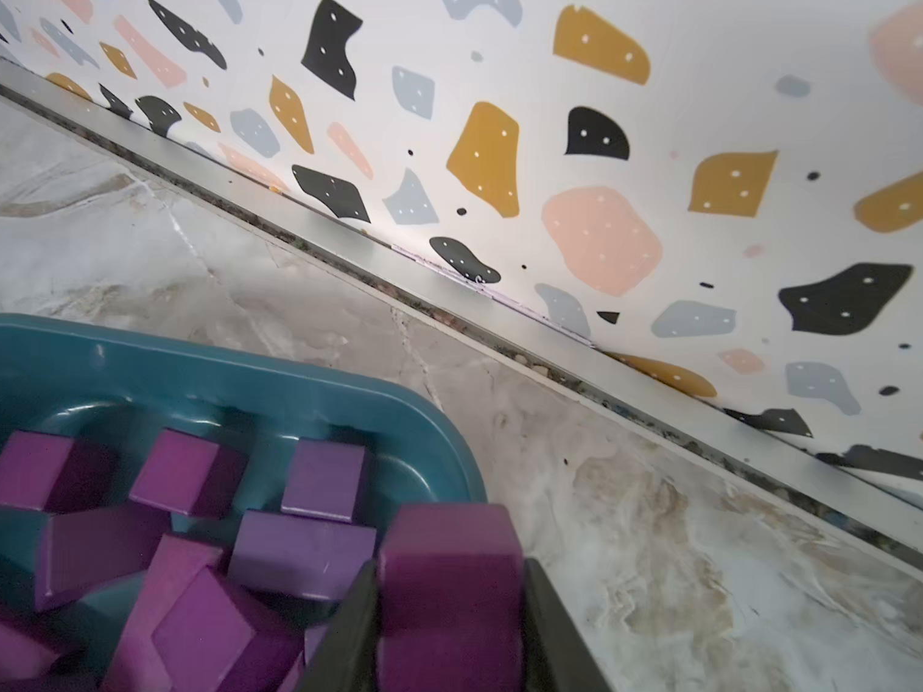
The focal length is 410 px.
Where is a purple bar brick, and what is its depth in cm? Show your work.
Position in the image: (96, 546)
Edges: (86, 510), (109, 583)
Apparent size = √((109 − 86)² + (583 − 510)²) = 77 px
Actual size ≈ 3.0 cm
Distance = focal length × actual size ÷ apparent size = 410 × 3.0 ÷ 77 = 16.0 cm
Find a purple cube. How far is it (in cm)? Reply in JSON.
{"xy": [299, 557], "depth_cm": 17.5}
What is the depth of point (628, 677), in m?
0.175
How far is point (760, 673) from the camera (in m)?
0.176
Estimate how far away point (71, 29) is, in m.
0.268
